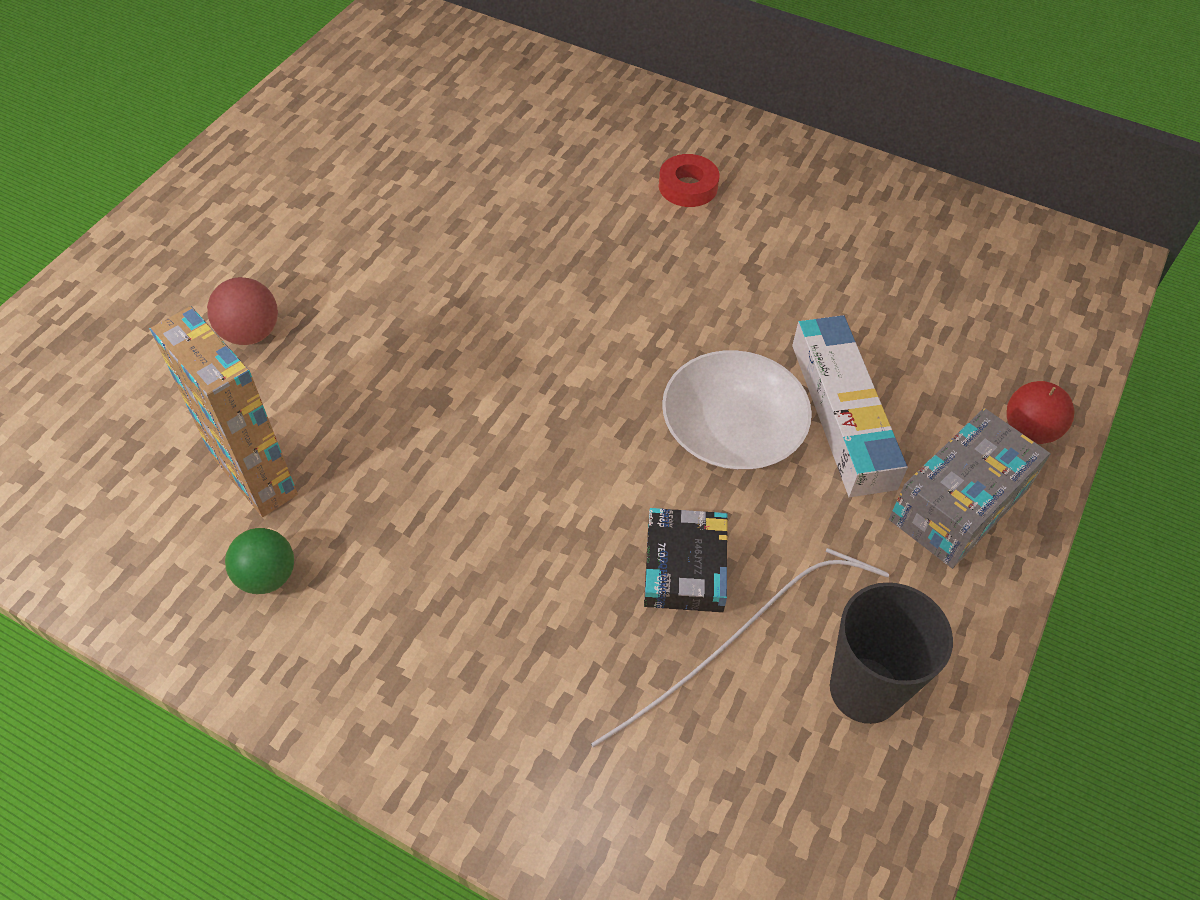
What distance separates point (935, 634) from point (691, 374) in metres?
0.36

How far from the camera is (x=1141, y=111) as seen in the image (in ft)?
7.82

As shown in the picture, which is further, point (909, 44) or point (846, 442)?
point (909, 44)

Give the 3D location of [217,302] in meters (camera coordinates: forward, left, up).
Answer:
(1.062, 0.372, 0.143)

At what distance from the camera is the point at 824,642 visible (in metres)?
0.93

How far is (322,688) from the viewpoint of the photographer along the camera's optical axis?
0.90 m

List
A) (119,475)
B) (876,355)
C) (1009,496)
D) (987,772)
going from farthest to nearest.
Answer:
1. (876,355)
2. (119,475)
3. (1009,496)
4. (987,772)

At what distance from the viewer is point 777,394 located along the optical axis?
3.507ft

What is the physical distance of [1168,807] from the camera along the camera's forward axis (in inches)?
59.61

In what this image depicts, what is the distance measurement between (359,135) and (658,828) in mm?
873

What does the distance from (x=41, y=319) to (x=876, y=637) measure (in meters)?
0.88

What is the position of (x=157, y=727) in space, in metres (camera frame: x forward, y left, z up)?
(1.556, 0.630, -0.395)

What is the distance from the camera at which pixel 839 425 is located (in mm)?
1016

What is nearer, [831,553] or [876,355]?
[831,553]

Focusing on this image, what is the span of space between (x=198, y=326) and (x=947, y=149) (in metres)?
0.85

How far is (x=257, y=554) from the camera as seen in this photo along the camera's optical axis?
0.91 m

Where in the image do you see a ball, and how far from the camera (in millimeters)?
[242,311], 1060 millimeters

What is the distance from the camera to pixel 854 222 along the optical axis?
4.027 ft
